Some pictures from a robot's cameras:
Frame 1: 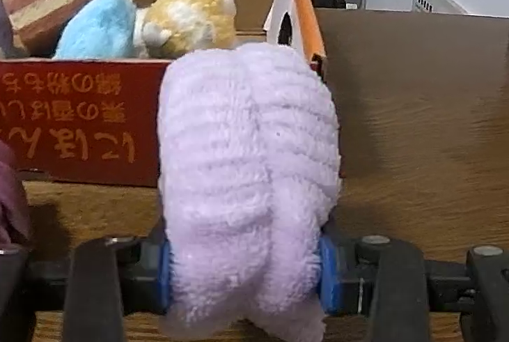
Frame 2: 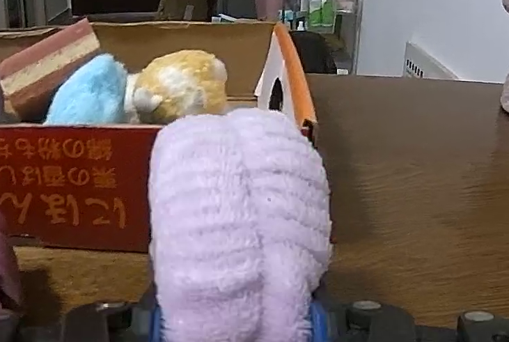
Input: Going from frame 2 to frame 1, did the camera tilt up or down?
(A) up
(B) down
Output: (B)
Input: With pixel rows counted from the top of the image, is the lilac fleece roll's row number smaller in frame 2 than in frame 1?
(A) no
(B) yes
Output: (A)
